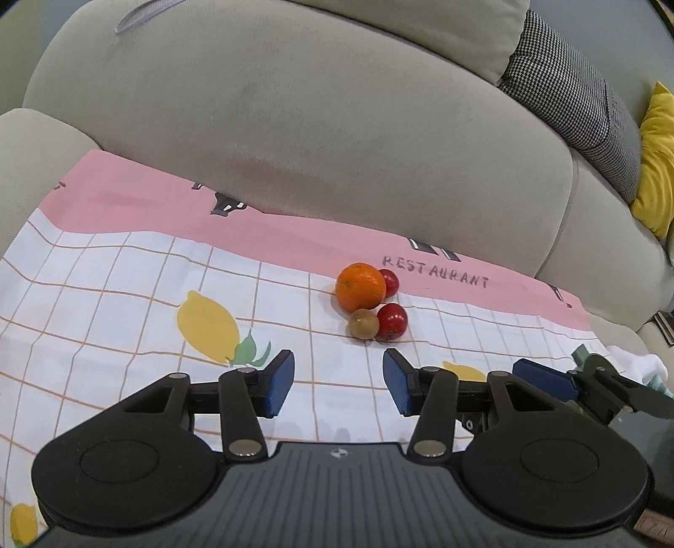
Operator: How wide does the round orange at (361, 286) measure?
Robot: 45 mm
Operator: Depth of the lemon-print cloth at (137, 275) from the viewer?
Robot: 224 mm
Operator: Work out which of the round orange at (361, 286) and the yellow fruit at (207, 326) is closer to the camera.
Robot: the yellow fruit
